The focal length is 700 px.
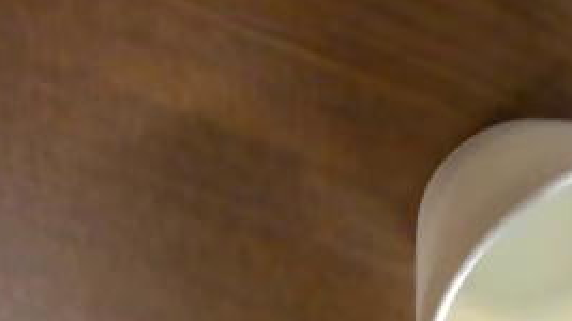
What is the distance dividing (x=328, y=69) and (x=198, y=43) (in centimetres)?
3.3

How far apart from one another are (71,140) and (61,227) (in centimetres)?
2.5

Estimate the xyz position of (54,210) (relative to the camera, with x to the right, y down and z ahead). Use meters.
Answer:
(-0.061, 0.014, 0.193)

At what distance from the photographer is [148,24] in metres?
0.180

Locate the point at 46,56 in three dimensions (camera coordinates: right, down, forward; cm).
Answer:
(-6.0, -2.6, 18.4)

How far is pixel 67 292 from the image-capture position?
0.197 m

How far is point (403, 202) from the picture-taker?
0.185m

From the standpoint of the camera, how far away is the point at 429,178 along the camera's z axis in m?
0.183

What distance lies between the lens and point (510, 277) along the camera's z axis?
184 mm

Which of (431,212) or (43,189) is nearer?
(431,212)

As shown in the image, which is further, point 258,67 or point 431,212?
point 258,67

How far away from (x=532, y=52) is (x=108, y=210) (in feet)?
0.391

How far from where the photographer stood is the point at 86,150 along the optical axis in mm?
188

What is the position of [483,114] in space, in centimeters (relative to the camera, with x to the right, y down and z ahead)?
(5.2, -1.2, 17.9)

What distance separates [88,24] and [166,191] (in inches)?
1.82

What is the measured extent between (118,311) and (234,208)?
0.045 meters

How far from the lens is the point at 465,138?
0.592ft

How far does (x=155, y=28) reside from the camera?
0.180 metres

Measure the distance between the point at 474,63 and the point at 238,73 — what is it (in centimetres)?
6.0

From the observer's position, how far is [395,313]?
193 millimetres
